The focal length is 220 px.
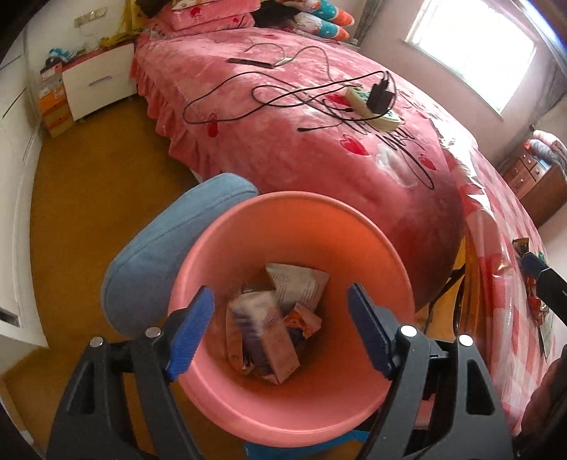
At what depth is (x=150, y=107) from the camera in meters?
0.657

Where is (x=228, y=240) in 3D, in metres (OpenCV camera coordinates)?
(-0.045, 0.008, 0.184)

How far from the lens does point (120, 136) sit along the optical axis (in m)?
0.851

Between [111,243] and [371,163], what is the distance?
80.4 centimetres

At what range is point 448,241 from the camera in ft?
0.916

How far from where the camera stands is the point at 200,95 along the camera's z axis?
417mm

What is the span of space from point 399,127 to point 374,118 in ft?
0.373

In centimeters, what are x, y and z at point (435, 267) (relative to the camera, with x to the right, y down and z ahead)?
(23.1, 5.4, 26.1)

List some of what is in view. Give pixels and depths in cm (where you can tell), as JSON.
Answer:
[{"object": "pink bin", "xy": [383, 244], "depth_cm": 20.3}, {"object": "checked table", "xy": [496, 219]}, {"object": "power strip", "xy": [387, 122], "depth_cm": 41.9}, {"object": "blue cushioned stool", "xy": [170, 241], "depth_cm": 19.0}, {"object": "milk carton", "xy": [262, 340]}, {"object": "pink bed", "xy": [319, 149], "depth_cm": 30.2}]

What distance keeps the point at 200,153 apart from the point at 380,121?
0.447 metres

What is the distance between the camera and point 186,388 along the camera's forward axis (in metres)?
0.101

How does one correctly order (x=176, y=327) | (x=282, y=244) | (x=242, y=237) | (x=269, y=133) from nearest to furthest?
(x=176, y=327), (x=242, y=237), (x=282, y=244), (x=269, y=133)

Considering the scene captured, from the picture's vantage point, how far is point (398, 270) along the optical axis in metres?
0.192

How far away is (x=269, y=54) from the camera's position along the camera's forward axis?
0.621 metres

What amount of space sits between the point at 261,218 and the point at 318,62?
0.847 metres

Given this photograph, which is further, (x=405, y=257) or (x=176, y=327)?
(x=405, y=257)

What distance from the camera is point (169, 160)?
821 millimetres

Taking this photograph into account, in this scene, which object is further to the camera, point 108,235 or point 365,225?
point 108,235
